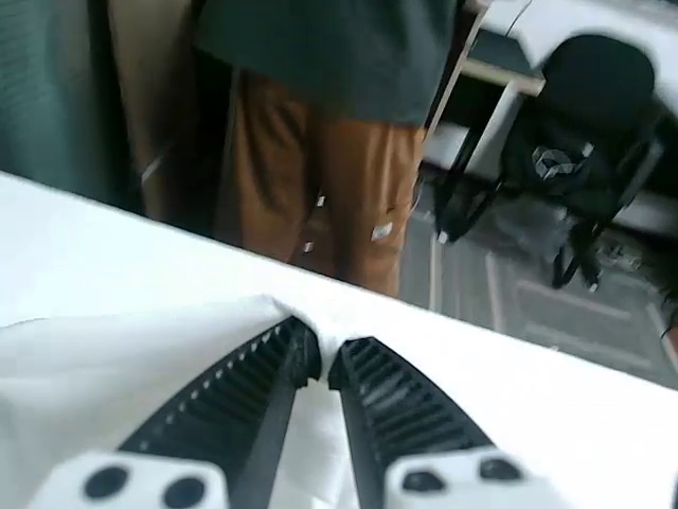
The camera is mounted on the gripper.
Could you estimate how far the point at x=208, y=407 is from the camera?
9.4 centimeters.
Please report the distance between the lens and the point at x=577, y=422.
49.8 centimeters.
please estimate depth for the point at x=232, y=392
9.9 centimeters.
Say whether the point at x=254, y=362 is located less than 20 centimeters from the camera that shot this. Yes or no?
Yes.
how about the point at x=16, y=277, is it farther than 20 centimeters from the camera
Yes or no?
Yes.
